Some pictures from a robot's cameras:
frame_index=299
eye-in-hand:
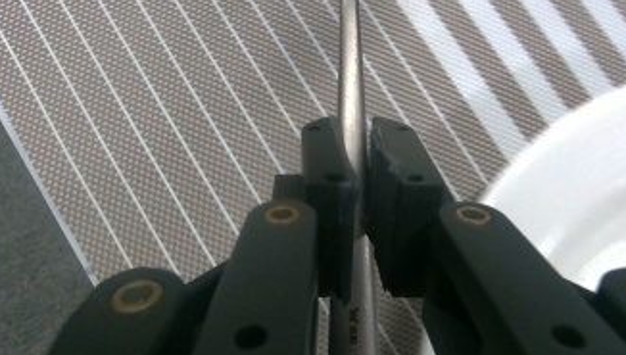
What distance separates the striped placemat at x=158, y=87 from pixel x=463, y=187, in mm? Straight line: 121 mm.
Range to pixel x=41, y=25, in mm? I'd estimate 165 mm.
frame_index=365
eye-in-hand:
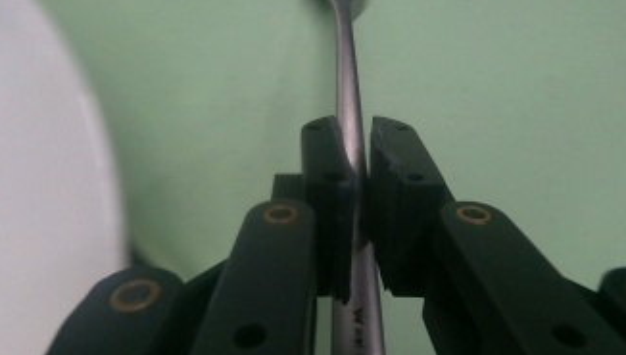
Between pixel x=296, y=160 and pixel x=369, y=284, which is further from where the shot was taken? Farther: pixel x=296, y=160
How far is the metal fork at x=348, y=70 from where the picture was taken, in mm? 119 mm, roughly.
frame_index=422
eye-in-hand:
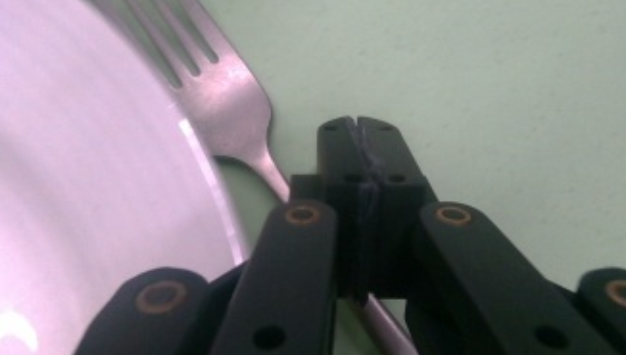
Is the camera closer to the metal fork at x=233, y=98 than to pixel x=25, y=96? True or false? false
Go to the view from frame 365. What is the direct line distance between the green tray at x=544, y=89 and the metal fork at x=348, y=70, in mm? Looks like 80 mm.
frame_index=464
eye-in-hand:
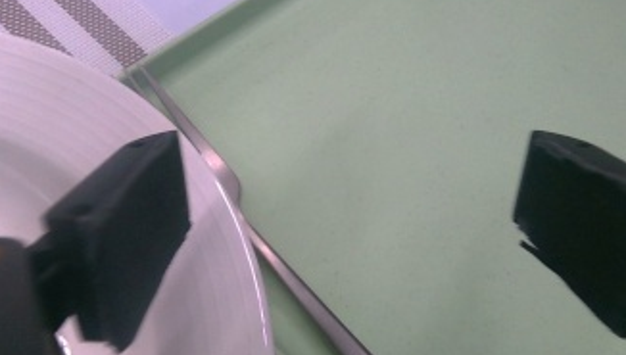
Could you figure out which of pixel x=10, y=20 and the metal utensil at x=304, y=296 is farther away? Pixel x=10, y=20 is deeper.
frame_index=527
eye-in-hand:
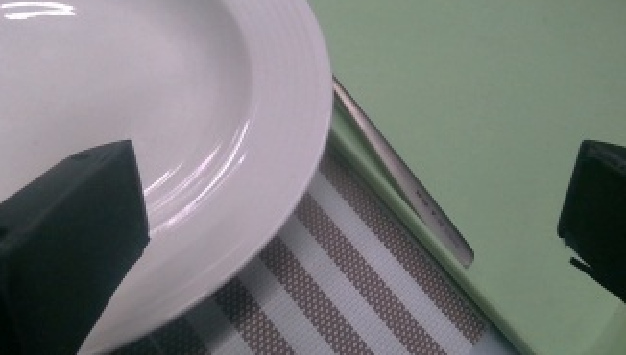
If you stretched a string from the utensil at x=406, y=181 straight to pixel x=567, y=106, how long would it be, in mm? Roughly 127 mm.
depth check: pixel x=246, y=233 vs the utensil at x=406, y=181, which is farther The utensil at x=406, y=181 is further.
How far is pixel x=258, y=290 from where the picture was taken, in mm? Maybe 152 mm.
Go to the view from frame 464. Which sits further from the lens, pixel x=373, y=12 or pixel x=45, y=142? Pixel x=373, y=12 is the farther one.
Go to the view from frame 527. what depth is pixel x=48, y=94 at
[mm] Roughly 163 mm.
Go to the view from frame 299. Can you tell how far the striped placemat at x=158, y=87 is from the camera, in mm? The camera is 161 mm from the striped placemat at x=158, y=87.
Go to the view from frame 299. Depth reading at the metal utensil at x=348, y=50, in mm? 127 mm, roughly.
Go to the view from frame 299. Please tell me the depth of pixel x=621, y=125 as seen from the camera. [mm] Depth: 126 mm.
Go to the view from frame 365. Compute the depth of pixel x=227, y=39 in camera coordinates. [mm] Looks like 133 mm.
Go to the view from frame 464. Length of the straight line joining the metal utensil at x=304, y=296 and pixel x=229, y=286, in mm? Just about 37 mm.
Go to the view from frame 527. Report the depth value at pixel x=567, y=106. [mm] Depth: 239 mm.
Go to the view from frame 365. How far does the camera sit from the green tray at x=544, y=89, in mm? I'd say 149 mm.
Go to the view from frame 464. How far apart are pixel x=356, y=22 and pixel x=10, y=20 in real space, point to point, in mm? Just about 147 mm.
